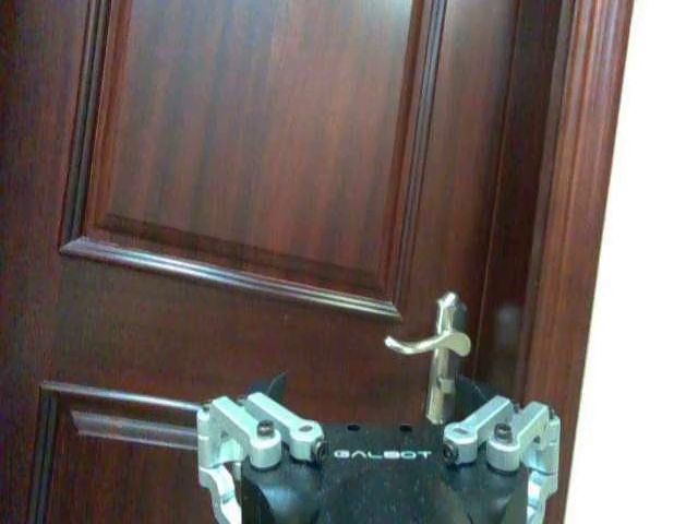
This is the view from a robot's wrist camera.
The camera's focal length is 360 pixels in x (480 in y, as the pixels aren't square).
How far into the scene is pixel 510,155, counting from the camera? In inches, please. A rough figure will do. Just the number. 19
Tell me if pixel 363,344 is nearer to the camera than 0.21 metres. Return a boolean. false
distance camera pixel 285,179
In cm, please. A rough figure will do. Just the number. 46
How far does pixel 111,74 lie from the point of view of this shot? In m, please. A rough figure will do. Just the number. 0.42
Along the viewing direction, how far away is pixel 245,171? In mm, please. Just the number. 453
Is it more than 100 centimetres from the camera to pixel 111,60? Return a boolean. false
